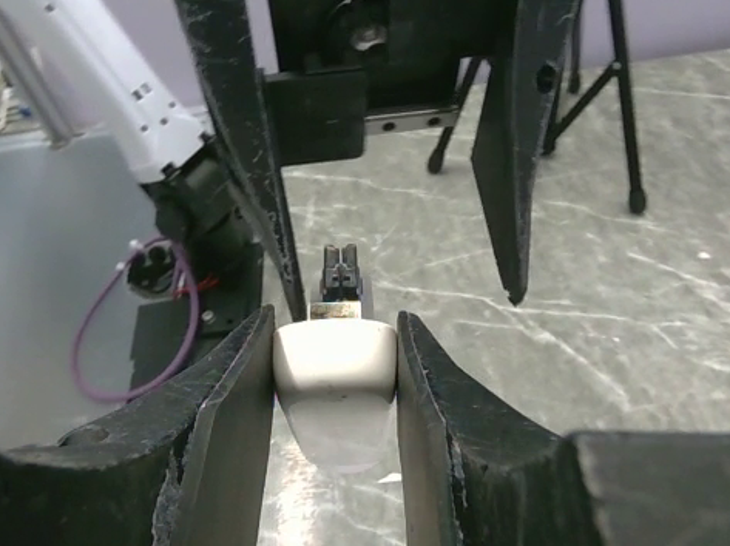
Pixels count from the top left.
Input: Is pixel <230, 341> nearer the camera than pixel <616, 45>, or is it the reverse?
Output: pixel <230, 341>
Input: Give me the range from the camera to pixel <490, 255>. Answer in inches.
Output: ~24.2 in
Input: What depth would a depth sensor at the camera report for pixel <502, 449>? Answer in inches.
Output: ~2.8 in
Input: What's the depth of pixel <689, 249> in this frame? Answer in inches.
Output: ~23.2 in
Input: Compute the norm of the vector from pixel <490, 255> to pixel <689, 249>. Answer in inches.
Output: ~7.5 in
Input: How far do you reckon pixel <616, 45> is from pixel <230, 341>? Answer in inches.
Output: ~20.5 in
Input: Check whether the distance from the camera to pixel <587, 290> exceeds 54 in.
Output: nope
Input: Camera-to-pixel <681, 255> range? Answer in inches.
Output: ~23.0 in
